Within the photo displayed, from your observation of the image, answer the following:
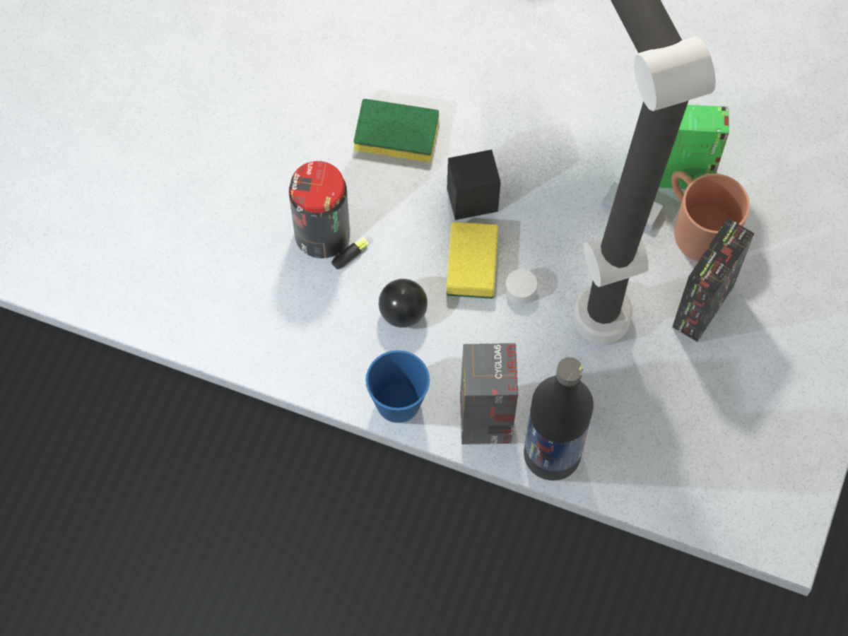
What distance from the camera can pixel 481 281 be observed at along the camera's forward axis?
2.497 m

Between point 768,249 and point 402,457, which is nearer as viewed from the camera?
point 768,249

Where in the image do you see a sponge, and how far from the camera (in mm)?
[396, 130], 2592 mm

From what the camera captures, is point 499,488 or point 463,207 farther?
point 499,488

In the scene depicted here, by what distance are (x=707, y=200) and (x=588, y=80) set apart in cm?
25.6

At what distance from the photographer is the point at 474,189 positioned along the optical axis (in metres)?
2.491

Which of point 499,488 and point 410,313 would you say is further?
point 499,488

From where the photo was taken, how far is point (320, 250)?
2.513 m

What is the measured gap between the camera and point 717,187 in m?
2.521

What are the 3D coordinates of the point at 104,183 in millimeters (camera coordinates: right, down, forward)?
(-447, -188, 2588)

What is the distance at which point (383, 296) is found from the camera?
8.079ft

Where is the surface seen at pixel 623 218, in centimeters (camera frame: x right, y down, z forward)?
(23.4, -11.6, 216.5)

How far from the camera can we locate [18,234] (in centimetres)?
255.6

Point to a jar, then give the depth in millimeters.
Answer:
(319,209), 2406 millimeters

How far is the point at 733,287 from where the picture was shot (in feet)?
8.296

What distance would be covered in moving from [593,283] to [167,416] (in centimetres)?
98.8

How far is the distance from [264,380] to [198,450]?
0.644m

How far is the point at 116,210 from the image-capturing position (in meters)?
2.571

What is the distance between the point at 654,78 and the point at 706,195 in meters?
0.733
